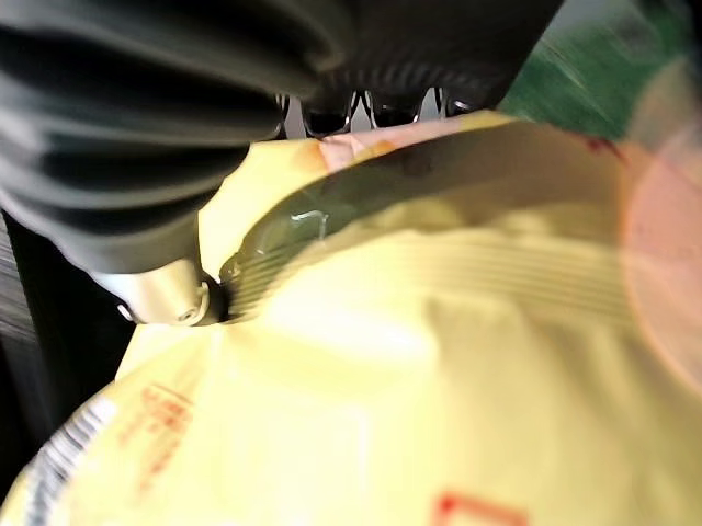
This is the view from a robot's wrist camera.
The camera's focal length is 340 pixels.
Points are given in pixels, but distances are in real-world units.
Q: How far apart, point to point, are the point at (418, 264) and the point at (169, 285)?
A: Close to 7.8 cm.
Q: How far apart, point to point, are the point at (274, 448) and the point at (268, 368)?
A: Close to 2.4 cm.
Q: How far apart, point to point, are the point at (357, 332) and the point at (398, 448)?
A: Close to 3.6 cm.
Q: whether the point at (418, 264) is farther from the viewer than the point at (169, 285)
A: yes
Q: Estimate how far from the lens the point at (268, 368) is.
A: Close to 11.2 cm.
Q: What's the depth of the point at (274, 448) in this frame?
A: About 10.5 cm from the camera.
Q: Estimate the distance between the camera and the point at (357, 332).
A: It's 11.4 cm away.
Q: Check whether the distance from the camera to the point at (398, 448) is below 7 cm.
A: no
